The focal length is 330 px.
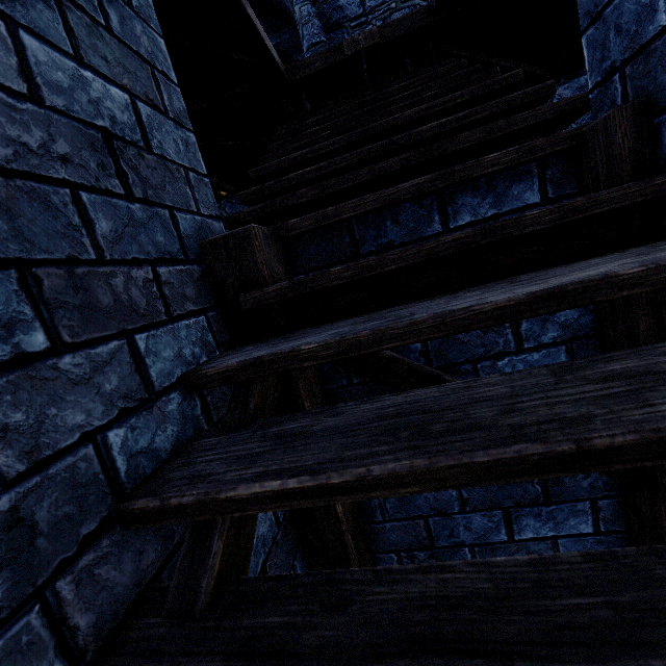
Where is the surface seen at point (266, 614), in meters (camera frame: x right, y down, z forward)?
(-0.12, 0.52, 0.61)

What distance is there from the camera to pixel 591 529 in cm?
153

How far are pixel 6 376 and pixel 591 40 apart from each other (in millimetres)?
1873

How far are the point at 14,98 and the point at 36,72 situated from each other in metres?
0.13

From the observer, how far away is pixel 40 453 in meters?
0.62

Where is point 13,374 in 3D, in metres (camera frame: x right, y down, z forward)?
(-0.58, 0.07, 0.60)

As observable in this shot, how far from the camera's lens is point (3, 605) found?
520mm

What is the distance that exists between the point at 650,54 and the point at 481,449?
1198 millimetres

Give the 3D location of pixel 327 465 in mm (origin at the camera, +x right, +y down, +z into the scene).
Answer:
(-11, 259, 651)

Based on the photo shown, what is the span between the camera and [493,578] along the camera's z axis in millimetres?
566

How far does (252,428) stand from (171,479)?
234mm

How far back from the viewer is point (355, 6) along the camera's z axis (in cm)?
574

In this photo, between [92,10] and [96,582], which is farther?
[92,10]

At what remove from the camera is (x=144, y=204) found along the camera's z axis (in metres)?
1.04

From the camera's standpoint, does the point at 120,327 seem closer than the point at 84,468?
No

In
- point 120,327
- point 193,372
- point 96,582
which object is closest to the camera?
point 96,582

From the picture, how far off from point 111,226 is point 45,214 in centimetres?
18

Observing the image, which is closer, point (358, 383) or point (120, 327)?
point (120, 327)

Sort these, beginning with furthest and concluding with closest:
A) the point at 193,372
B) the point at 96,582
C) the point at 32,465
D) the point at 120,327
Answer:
the point at 193,372, the point at 120,327, the point at 96,582, the point at 32,465

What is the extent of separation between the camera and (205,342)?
3.89 ft

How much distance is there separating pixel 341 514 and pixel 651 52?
1.84 metres

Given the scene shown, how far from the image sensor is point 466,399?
0.76 m

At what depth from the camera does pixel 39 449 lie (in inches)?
24.2
